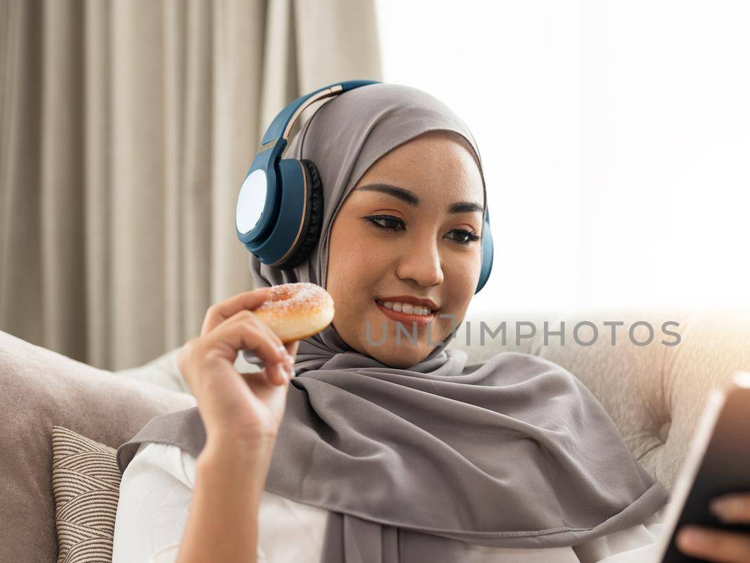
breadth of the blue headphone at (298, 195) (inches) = 8.0
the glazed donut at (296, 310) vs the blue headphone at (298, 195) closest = glazed donut
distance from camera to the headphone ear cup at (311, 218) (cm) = 85.3
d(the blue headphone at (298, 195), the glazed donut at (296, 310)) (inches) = 6.2
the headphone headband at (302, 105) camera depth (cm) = 88.5
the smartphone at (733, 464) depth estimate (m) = 0.565
